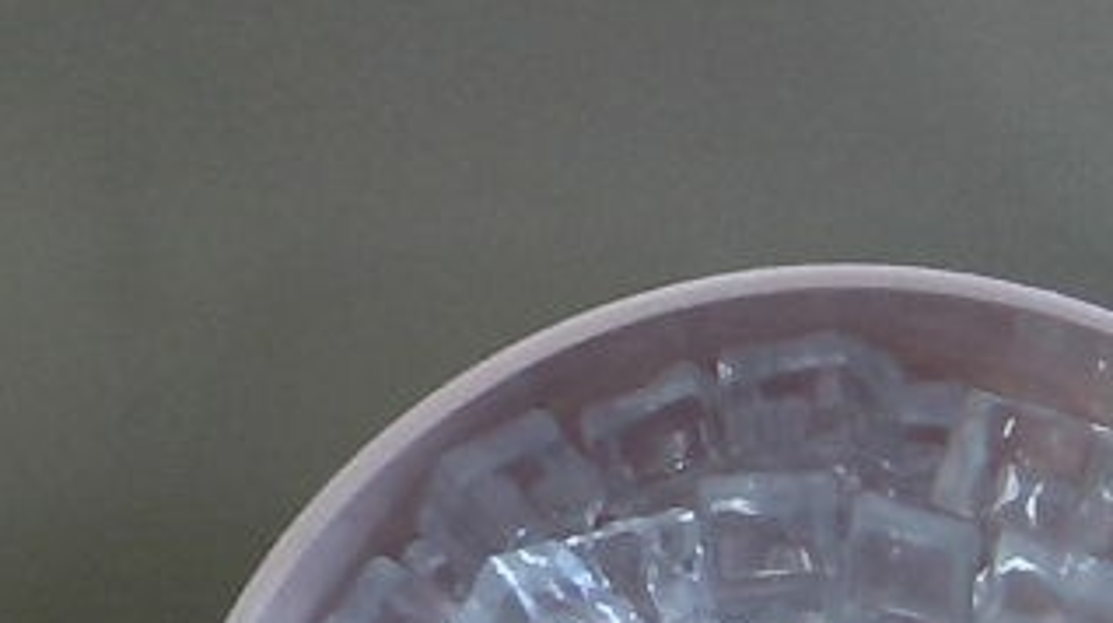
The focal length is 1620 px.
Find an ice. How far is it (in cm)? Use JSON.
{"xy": [911, 554], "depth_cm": 26.6}
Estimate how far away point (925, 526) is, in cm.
26.6
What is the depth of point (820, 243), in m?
0.325
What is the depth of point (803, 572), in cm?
26.9
